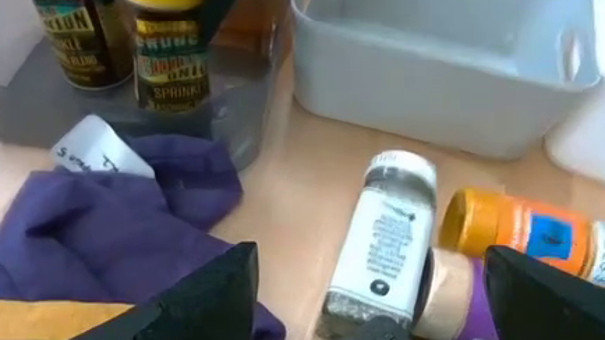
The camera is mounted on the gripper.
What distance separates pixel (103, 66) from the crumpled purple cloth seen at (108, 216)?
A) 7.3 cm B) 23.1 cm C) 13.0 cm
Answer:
C)
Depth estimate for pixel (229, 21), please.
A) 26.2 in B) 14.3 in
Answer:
B)
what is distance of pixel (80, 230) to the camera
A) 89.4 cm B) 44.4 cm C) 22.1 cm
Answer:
C)
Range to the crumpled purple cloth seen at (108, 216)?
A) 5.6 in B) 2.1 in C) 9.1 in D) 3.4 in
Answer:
C)
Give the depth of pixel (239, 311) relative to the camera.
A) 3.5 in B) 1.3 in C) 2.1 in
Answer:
A)
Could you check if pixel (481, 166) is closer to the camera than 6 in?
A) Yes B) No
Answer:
B)
